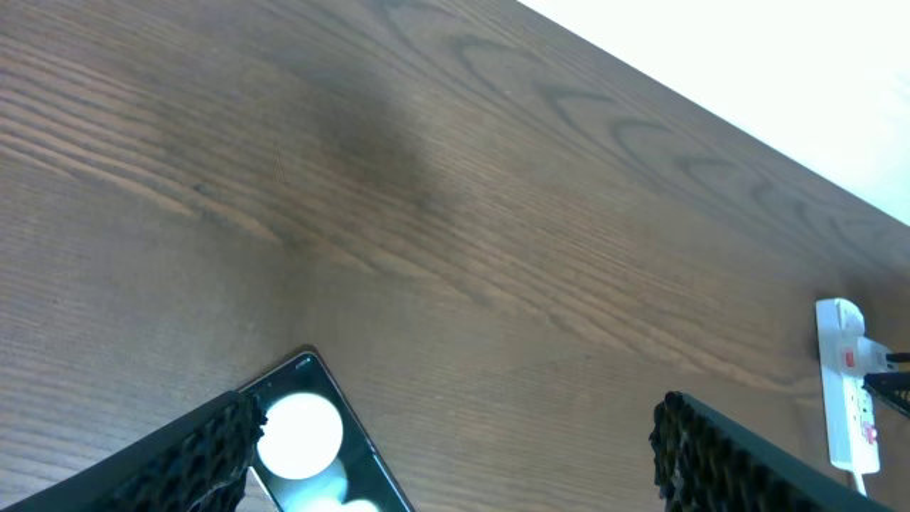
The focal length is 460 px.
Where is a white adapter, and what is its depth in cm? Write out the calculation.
Location: (850, 353)
Edge pixels: (851, 304), (866, 472)
Apparent size = √((866 − 851)² + (472 − 304)²) = 169 px
True size ≈ 20.0 cm
Distance from the camera = focal length × true size / apparent size = 460 × 20.0 / 169 = 54.4 cm
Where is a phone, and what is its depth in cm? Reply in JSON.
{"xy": [351, 485], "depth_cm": 32.3}
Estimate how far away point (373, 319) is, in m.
0.36
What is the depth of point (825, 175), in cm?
69.9
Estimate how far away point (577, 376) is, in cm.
42.8
